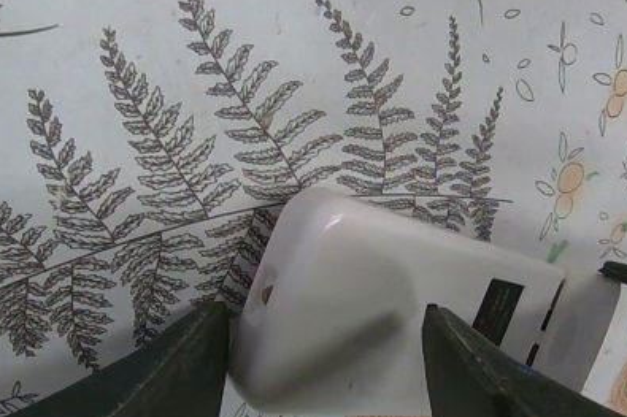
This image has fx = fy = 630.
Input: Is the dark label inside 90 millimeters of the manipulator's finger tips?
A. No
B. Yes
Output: B
